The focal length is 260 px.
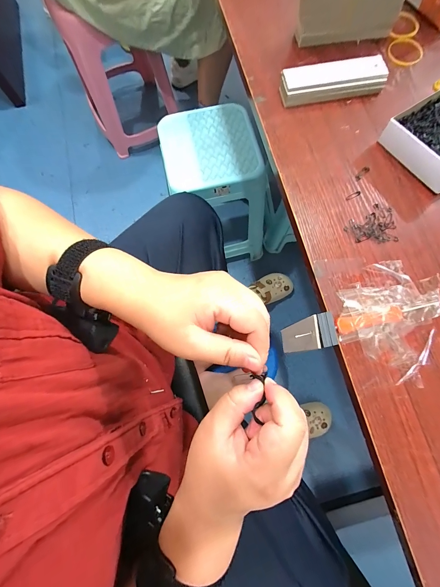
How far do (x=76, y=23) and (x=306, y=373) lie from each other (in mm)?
1361

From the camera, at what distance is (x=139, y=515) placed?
23.2 cm

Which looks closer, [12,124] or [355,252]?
[355,252]

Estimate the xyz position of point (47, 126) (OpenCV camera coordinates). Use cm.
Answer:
(-89.9, -86.9, 134.4)

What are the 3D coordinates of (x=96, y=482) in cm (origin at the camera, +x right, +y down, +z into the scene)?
(-8.2, 12.5, 17.1)

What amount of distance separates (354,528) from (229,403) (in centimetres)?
119.1

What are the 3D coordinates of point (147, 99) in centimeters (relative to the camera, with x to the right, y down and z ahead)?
(-38.1, -102.0, 135.8)

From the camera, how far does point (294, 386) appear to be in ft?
3.170

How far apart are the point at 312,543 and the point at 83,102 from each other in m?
1.895

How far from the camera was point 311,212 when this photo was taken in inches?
11.48

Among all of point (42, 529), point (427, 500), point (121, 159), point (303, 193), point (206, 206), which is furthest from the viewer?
point (121, 159)

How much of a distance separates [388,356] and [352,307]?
0.055 m

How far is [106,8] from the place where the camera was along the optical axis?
2.331 feet

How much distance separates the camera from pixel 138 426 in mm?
261

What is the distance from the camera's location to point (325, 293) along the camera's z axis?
26.3 centimetres

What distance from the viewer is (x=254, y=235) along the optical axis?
871 millimetres

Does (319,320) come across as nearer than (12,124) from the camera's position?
Yes

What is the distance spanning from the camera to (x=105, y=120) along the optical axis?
3.620 ft

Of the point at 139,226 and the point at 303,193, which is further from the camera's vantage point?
the point at 139,226

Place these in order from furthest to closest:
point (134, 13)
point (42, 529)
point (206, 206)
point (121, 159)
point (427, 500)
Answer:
point (121, 159)
point (134, 13)
point (206, 206)
point (427, 500)
point (42, 529)

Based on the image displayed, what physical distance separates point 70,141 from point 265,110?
4.568ft

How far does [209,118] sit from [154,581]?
32.83 inches

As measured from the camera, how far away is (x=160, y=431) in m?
0.300
